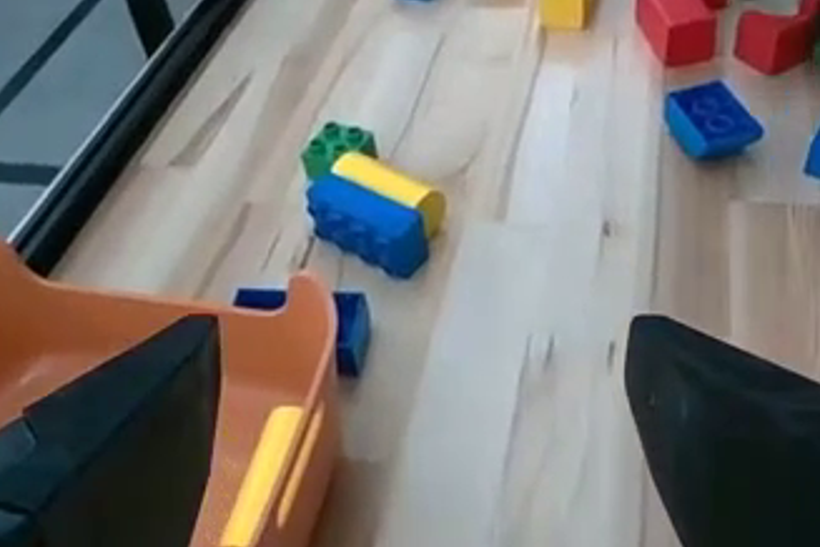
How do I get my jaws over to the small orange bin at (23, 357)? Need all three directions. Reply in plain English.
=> 0.175 m to the left, 0.148 m down and 0.254 m forward to reach the small orange bin at (23, 357).
